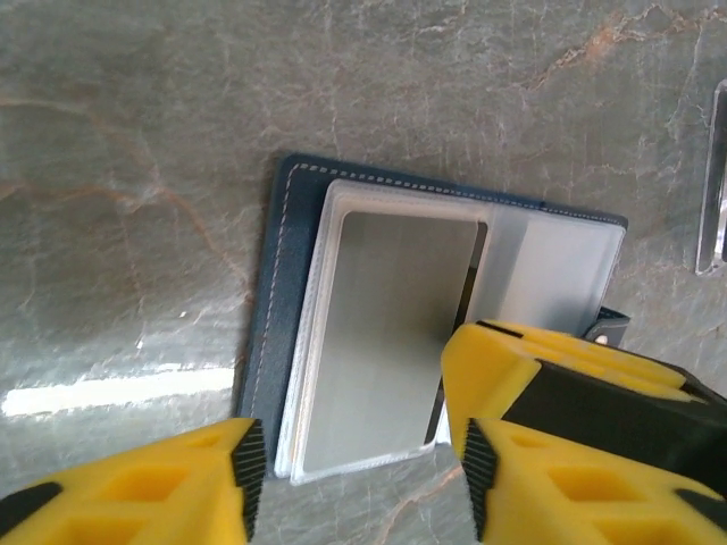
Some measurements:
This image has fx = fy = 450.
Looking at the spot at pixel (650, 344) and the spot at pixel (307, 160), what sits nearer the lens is the spot at pixel (307, 160).
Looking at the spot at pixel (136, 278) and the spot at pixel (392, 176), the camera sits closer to the spot at pixel (136, 278).
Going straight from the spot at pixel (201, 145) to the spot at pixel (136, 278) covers 4 cm.
